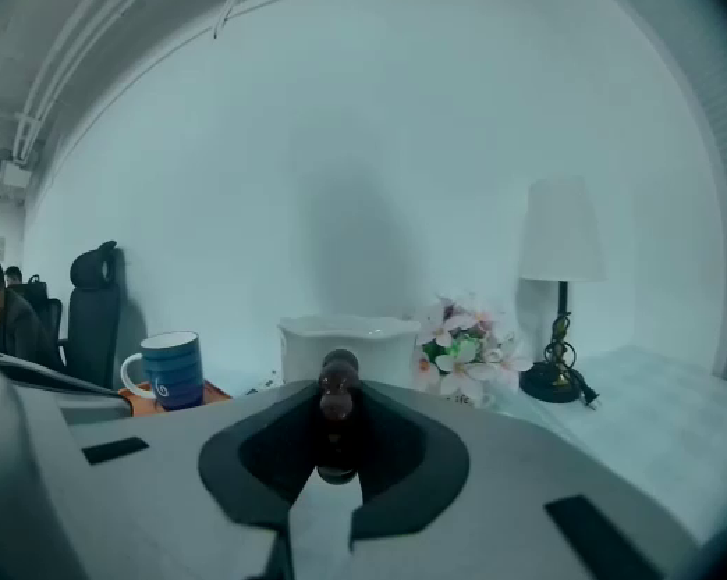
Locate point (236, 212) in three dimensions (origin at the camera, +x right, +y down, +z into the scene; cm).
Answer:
(-29.2, -18.1, 41.7)

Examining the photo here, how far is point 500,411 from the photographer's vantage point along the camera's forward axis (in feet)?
0.97

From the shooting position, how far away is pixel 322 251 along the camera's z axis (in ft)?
1.34

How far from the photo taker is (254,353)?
439mm

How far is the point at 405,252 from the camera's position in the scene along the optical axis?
39.4cm

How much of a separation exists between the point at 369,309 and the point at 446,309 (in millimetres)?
165

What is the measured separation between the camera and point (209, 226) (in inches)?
16.76

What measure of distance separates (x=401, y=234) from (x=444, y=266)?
0.10 m

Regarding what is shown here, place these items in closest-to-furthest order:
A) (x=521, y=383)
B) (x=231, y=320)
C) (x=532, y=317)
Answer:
1. (x=521, y=383)
2. (x=532, y=317)
3. (x=231, y=320)

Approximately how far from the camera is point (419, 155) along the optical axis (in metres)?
0.37

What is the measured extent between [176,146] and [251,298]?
56.3 cm

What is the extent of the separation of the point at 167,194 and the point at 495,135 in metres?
0.86

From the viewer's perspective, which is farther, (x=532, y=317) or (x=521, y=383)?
(x=532, y=317)

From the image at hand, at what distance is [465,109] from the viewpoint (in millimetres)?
354

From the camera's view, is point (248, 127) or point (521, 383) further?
point (248, 127)

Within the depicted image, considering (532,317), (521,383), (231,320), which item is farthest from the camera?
(231,320)

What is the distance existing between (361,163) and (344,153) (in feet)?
0.14

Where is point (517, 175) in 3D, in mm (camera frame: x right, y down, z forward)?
(325, -231, 358)

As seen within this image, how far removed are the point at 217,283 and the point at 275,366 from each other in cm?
24.2

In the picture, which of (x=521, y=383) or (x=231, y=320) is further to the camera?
(x=231, y=320)

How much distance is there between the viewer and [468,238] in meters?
0.38

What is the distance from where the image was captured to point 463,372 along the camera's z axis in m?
0.23

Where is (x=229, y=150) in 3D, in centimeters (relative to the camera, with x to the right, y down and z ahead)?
(-33.2, -35.3, 40.6)
